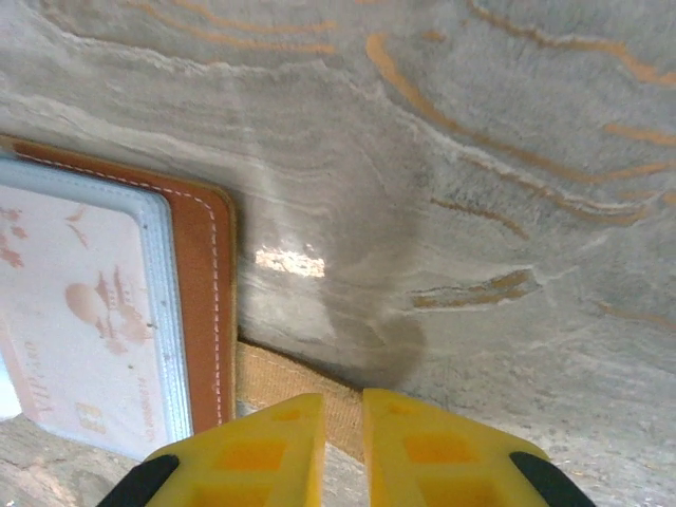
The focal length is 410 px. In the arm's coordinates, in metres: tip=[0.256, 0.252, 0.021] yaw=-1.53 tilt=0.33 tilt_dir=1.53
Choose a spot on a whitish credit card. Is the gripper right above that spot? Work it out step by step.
Whitish credit card: at (74, 305)
Spot straight below the gripper: (353, 390)
Offset right in the picture ≈ -0.069 m
Offset up in the picture ≈ 0.019 m
Picture right, in the arm's axes = (cos(yaw), sin(yaw)) = (cos(-1.53), sin(-1.53)) = (0.041, -0.999)
Picture up, in the arm's axes = (-sin(yaw), cos(yaw)) = (0.999, 0.041)
Move = offset right · picture right + offset up · picture up = -0.069 · (0.041, -0.999) + 0.019 · (0.999, 0.041) = (0.016, 0.070) m
Target = tip + move = (0.256, 0.252) + (0.016, 0.070) = (0.272, 0.322) m
Distance to move = √(0.016² + 0.070²) = 0.072 m
Lined up (within 0.02 m)? 0.072 ≥ 0.02, so no
